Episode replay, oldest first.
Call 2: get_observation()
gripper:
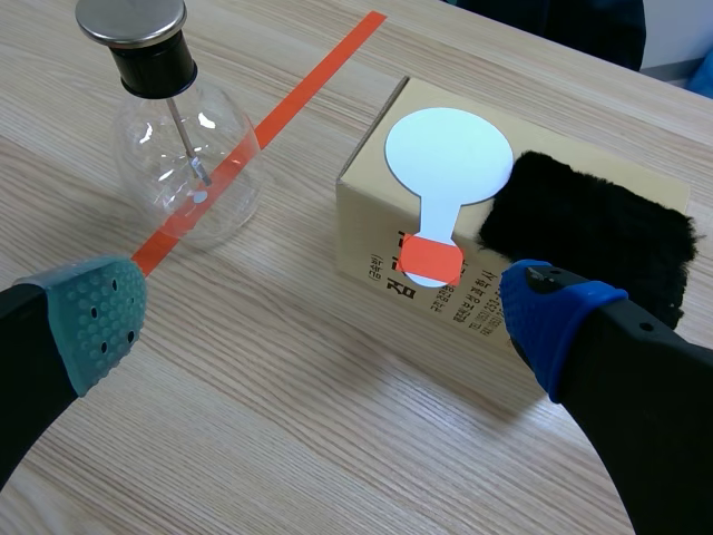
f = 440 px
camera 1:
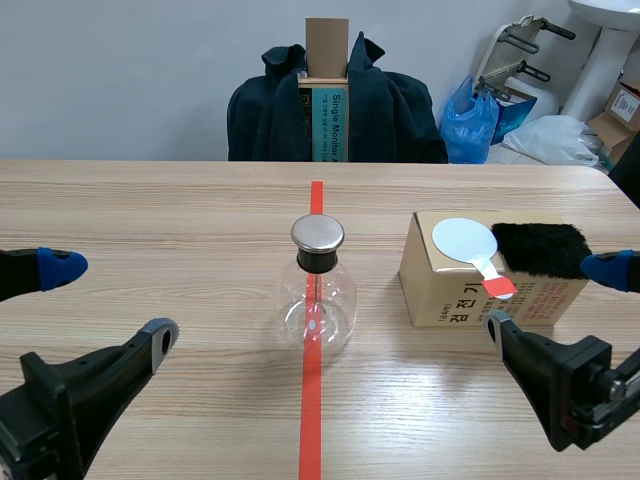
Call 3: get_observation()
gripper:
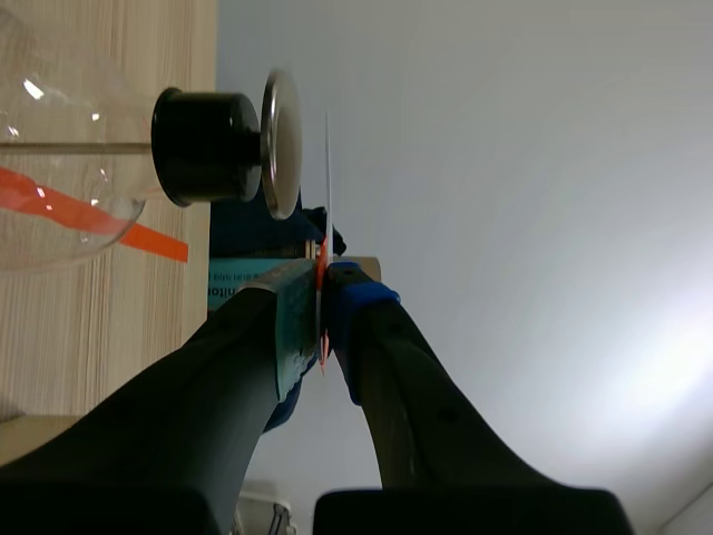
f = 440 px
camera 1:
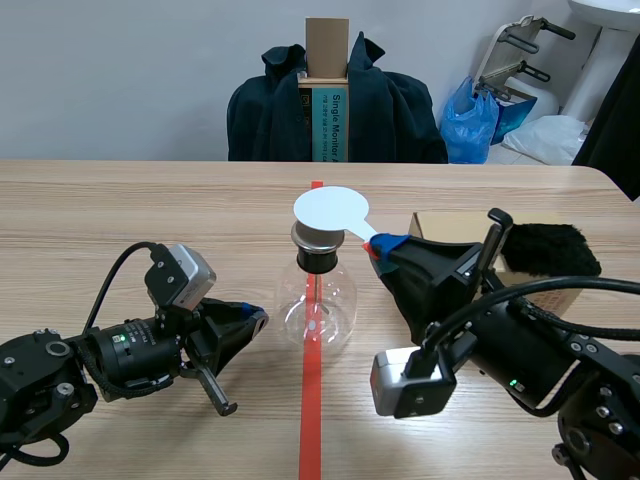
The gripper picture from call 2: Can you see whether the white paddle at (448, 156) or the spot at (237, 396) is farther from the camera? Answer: spot at (237, 396)
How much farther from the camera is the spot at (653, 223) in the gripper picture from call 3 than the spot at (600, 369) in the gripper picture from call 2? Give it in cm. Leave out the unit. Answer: 104
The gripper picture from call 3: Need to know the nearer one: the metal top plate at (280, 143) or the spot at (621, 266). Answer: metal top plate at (280, 143)
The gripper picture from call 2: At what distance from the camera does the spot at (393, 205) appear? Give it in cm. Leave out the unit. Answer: 23
